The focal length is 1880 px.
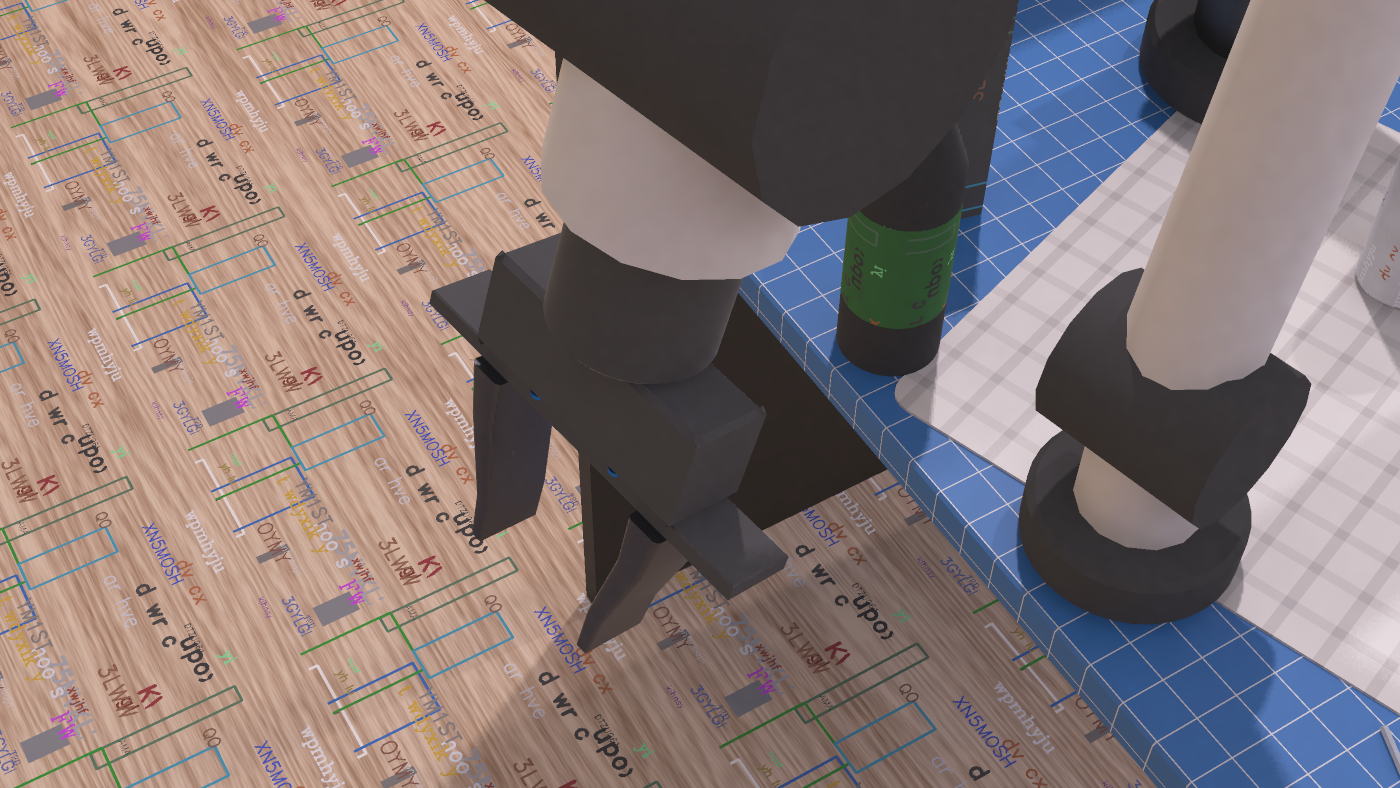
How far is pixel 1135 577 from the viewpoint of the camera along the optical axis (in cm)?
94.0

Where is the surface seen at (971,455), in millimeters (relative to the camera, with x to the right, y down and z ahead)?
(149, 34, 1036)

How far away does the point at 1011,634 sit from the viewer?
1687mm

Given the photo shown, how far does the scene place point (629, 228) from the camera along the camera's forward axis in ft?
1.454

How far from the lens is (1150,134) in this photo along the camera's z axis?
120.9 centimetres

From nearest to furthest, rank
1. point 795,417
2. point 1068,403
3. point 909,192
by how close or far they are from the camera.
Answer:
1. point 1068,403
2. point 909,192
3. point 795,417

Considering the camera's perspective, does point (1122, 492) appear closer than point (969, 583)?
Yes

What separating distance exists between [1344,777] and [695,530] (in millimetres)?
532

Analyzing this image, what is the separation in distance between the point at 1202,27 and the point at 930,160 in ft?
1.135

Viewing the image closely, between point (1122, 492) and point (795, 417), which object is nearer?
point (1122, 492)

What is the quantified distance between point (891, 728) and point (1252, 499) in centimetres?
66.2

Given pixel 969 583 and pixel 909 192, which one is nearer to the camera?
pixel 909 192

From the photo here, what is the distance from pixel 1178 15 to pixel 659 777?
75.8 centimetres

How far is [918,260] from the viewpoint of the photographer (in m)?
1.000

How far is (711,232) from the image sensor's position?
443 millimetres

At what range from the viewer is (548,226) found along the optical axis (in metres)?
2.016

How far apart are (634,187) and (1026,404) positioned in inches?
25.78

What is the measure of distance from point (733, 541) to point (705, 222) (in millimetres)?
104

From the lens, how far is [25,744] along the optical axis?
5.255ft

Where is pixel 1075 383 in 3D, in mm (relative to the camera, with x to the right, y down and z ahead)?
(178, -5, 895)

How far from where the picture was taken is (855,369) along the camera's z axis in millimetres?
1076

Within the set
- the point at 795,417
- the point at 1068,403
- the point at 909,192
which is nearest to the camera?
the point at 1068,403

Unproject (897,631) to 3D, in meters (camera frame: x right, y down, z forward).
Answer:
(0.177, 0.213, 1.687)
